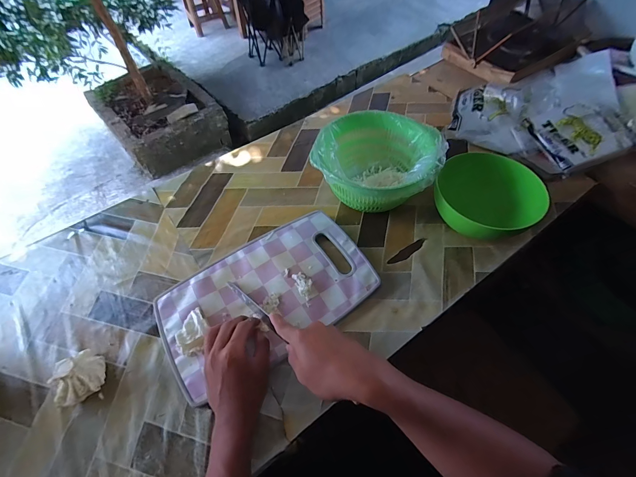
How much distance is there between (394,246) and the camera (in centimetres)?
57.4

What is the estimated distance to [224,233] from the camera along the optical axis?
60.9cm

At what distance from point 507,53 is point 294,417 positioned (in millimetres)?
1104

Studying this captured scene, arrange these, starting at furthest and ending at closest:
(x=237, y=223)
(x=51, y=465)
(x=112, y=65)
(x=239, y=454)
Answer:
(x=112, y=65) > (x=237, y=223) > (x=51, y=465) > (x=239, y=454)

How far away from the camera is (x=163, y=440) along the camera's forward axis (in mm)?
410

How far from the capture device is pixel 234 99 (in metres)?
2.389

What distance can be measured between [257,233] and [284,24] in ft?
7.994

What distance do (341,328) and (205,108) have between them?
6.775ft

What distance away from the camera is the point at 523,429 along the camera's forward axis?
1.298 meters

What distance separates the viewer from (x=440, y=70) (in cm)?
92.1

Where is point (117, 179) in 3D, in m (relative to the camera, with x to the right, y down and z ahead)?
(-1.392, -0.412, 2.069)

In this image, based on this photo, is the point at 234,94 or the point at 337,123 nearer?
the point at 337,123

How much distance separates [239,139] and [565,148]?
7.244 ft

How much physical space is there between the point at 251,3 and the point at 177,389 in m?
2.718

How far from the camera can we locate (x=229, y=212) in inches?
25.19

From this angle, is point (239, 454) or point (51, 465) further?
point (51, 465)

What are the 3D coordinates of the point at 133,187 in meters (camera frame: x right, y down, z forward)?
(-1.268, -0.348, 2.050)

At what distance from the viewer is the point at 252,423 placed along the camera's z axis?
38.0 cm

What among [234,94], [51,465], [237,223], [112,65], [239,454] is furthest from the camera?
[234,94]

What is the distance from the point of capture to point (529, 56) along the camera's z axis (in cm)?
88.4

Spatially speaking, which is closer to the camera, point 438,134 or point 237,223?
point 438,134

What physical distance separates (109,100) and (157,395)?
2.465 metres

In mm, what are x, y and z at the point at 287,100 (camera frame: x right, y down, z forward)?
(-246, -1113, 2416)
